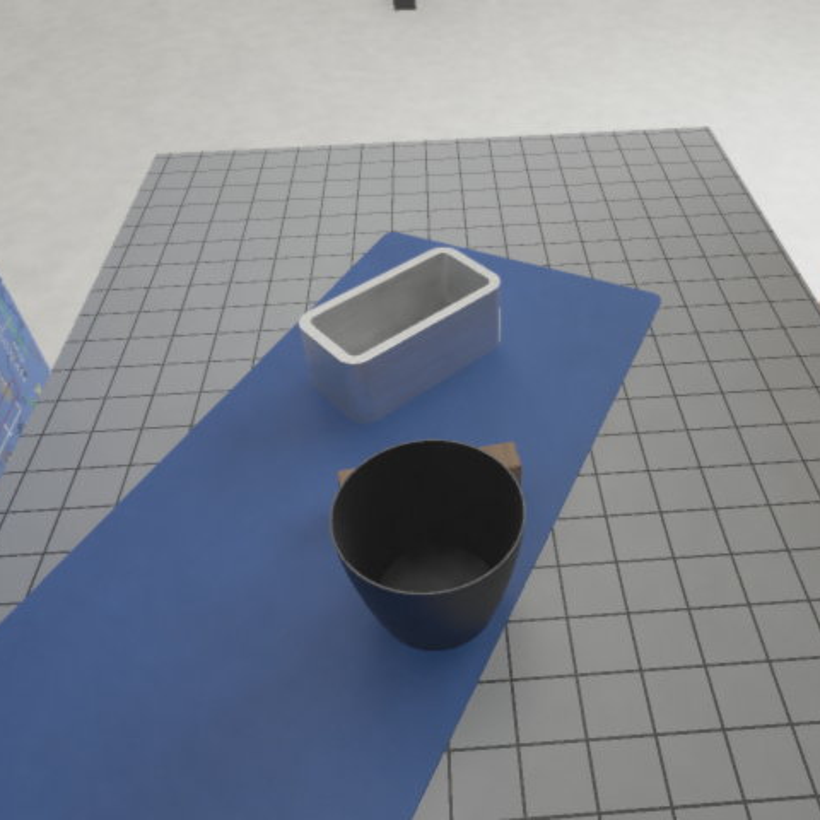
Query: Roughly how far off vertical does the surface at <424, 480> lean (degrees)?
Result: 10 degrees.
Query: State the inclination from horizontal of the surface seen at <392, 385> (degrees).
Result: 90 degrees.
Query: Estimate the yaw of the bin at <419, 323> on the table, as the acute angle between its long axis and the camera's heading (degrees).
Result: 56 degrees.
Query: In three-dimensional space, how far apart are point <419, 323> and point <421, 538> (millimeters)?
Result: 150 millimeters.
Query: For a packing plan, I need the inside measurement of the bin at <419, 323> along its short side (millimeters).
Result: 55 millimeters.
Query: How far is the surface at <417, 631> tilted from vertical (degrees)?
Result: 12 degrees.
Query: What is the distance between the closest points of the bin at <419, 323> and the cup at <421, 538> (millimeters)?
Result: 100 millimeters.
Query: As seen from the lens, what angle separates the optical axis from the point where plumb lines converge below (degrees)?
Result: 46 degrees.
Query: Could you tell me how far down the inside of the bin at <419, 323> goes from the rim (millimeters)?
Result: 47 millimeters.
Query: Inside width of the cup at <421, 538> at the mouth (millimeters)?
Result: 94 millimeters.
